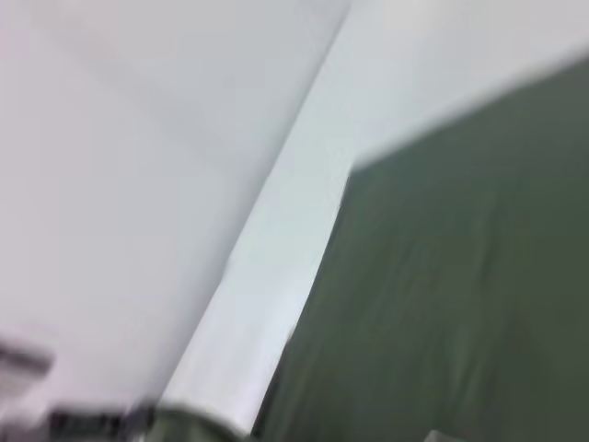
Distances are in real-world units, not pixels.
Quick check: how far is pixel column 535, row 117 from pixel column 171, row 305? Use a full sentence.
Pixel column 535, row 117 and pixel column 171, row 305 are 658 millimeters apart.
What depth does the camera see pixel column 501, row 352 at? Use a full sentence.
From the viewpoint of this photo, pixel column 501, row 352 is 409 millimeters away.
So how far away from us is pixel column 547, row 108 in this picture? Use a full sentence.
The distance from the camera to pixel column 547, row 108 is 525 millimeters.
Tell me the distance between the camera and pixel column 549, row 292. Use a full sentence.
The range from the camera to pixel column 549, row 292 is 407 millimeters.
Does the gap between the lens and pixel column 260, row 53 exceed 710 millimeters? Return a boolean.
true
From the camera, how far is pixel column 134, row 161? Use a full sentence.
From the lens, pixel column 134, row 161 is about 933 millimeters away.
Let me know whether pixel column 171, row 305 is farther from the camera than 740 millimeters. Return a boolean.
true
Pixel column 134, row 161 from pixel column 547, row 108, distance? Use a full sentence.
Pixel column 134, row 161 and pixel column 547, row 108 sit about 650 millimeters from each other.
